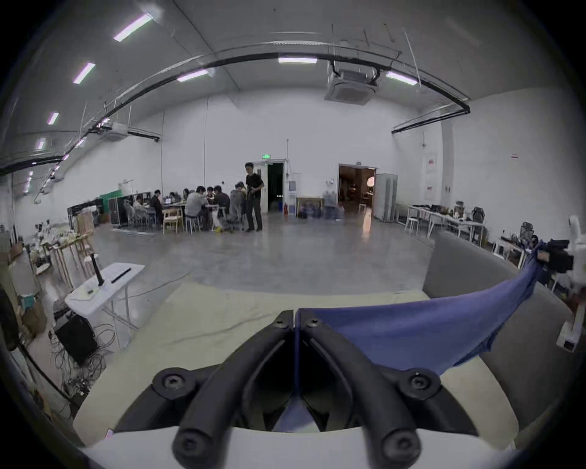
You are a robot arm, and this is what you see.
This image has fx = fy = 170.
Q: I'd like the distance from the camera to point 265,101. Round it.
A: About 5.5 m
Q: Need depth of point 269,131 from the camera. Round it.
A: About 5.9 m
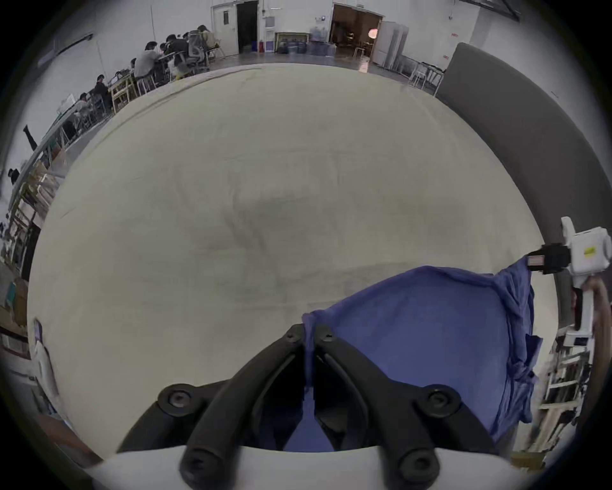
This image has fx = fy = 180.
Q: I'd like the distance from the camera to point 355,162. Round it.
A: About 0.3 m
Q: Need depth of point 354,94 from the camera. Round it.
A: About 0.4 m
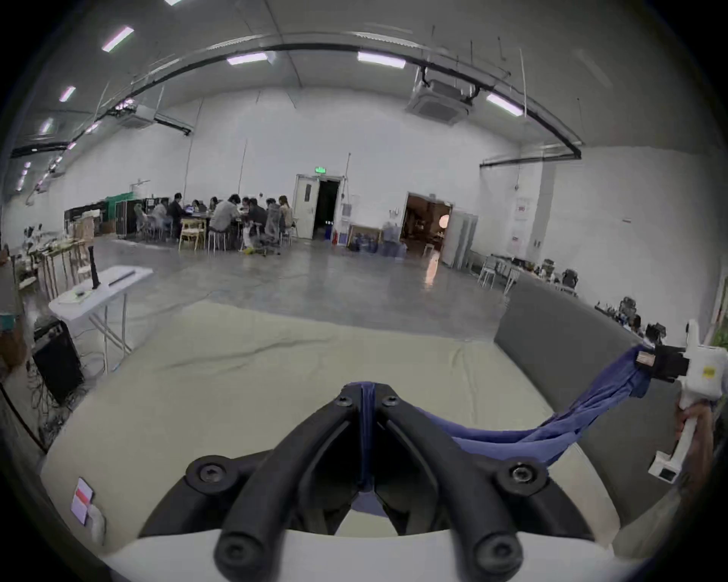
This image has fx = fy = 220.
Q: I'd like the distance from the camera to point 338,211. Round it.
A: About 6.3 m
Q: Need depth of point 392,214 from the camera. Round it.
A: About 6.5 m
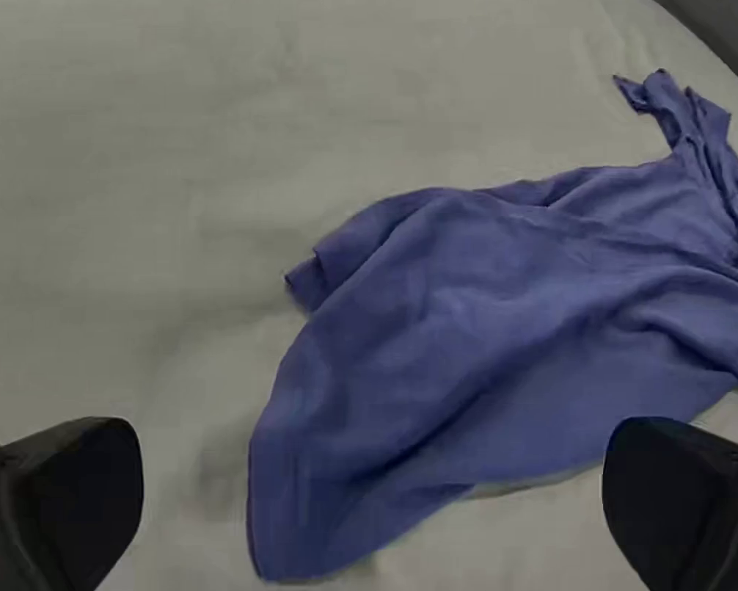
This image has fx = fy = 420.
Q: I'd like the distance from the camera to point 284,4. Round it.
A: About 0.4 m
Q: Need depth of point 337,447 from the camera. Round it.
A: About 0.2 m
